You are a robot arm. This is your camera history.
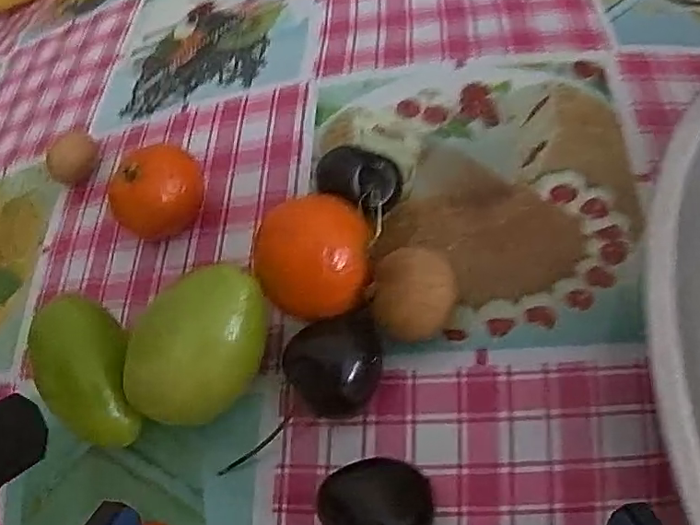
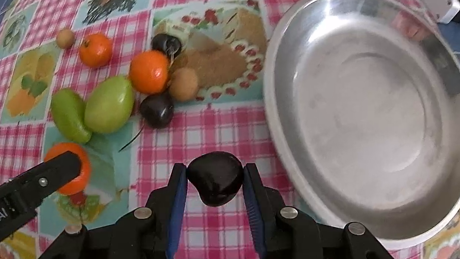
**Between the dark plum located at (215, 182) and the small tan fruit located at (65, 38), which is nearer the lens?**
dark plum

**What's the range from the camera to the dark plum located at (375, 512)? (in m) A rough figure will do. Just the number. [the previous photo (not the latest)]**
0.13

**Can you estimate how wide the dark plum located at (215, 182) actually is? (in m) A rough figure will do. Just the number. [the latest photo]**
0.03

